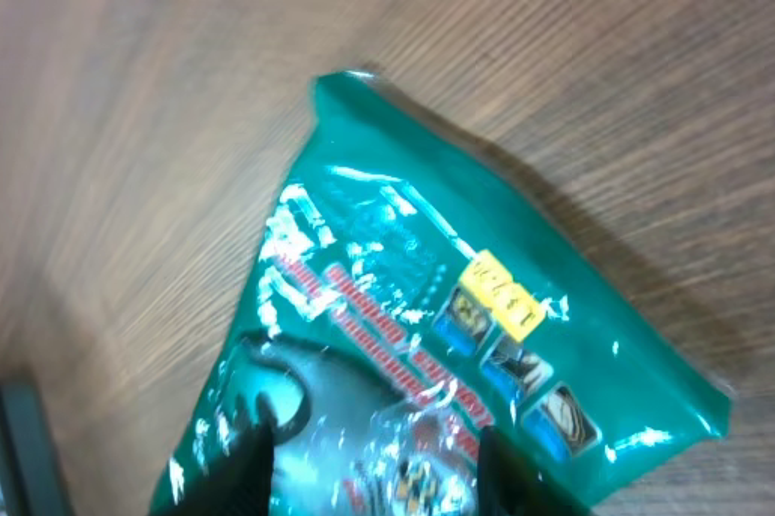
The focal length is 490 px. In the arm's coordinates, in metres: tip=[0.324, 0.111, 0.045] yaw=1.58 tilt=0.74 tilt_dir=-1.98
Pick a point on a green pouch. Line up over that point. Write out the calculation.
Green pouch: pixel (431, 324)
Where the gripper would land: (485, 381)
Offset right in the picture ≈ -0.016 m
Offset up in the picture ≈ 0.012 m
Picture right, in the arm's axes = (cos(yaw), sin(yaw)) = (cos(1.58), sin(1.58)) = (-0.009, 1.000)
Picture up, in the arm's axes = (-sin(yaw), cos(yaw)) = (-1.000, -0.009)
Move = offset right × picture right + offset up × picture up = -0.016 × (-0.009, 1.000) + 0.012 × (-1.000, -0.009) = (-0.012, -0.016) m
Goal = tip + move = (0.324, 0.111) + (-0.012, -0.016) = (0.312, 0.095) m
Distance to move = √((-0.012)² + (-0.016)²) = 0.02000 m
Lined up before moving (within 0.02 m)? 0.02000 ≥ 0.02, so no
